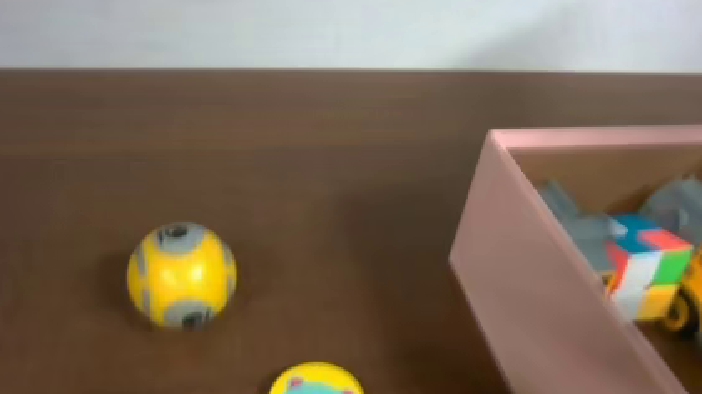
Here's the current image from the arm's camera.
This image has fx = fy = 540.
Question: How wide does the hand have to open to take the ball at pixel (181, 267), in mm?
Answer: 55

